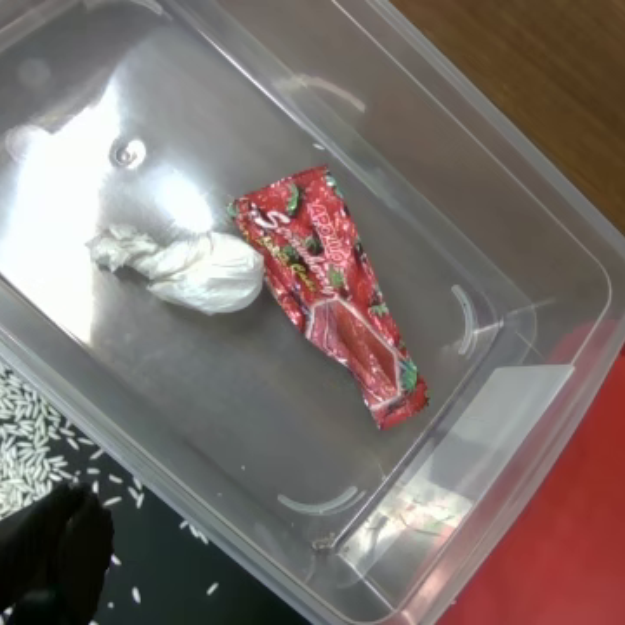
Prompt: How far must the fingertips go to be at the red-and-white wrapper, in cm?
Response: 19.5

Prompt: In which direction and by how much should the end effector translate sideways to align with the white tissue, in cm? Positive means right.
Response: -8.8

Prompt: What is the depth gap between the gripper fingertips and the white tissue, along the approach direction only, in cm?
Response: 15.9

